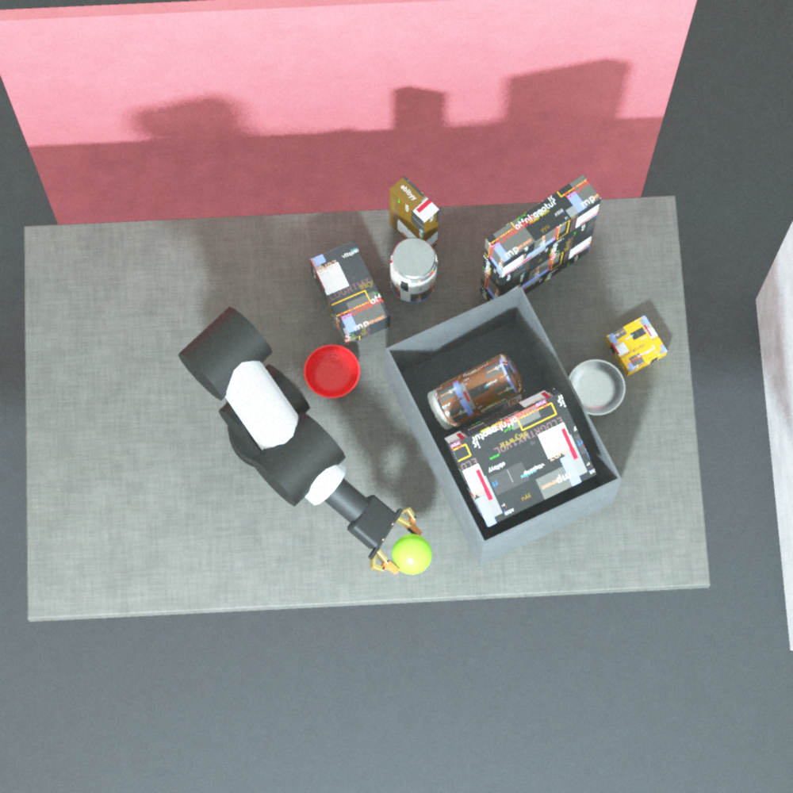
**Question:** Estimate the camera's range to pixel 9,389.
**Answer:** 4.89 m.

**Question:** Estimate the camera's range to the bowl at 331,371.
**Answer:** 4.20 m.

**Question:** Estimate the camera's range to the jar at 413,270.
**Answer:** 4.12 m.

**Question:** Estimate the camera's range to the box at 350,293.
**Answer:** 4.18 m.

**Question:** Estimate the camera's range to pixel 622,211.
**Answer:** 4.29 m.

